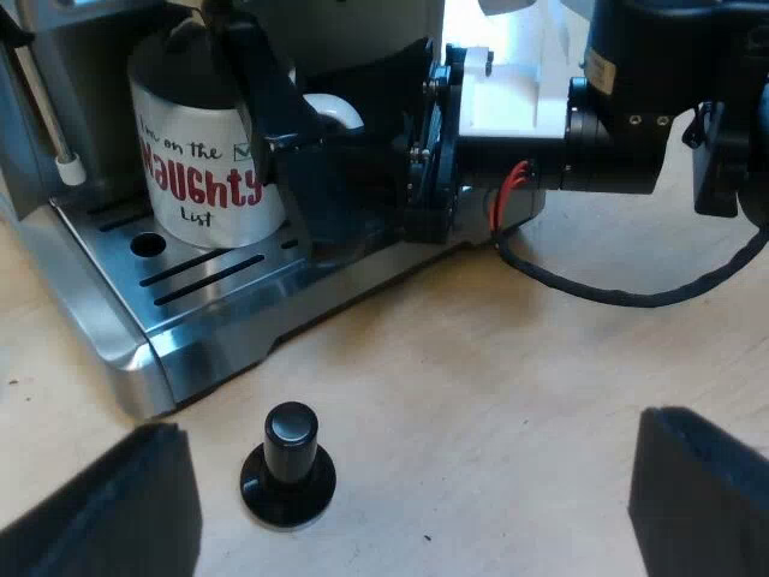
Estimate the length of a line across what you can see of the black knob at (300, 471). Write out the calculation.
Physical size ≈ 4.7 cm
Edges: (255, 449), (335, 488)
Size in pixels = √((335 − 255)² + (488 − 449)²) = 89 px
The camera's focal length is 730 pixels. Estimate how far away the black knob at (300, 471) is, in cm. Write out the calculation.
Distance = focal length × physical size / size in pixels = 730 × 4.7 / 89 = 38.6 cm
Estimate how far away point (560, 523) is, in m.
0.397
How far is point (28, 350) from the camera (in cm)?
41.9
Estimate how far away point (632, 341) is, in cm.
48.6
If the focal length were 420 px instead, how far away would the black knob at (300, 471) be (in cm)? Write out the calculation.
Distance = focal length × physical size / size in pixels = 420 × 4.7 / 89 = 22.2 cm
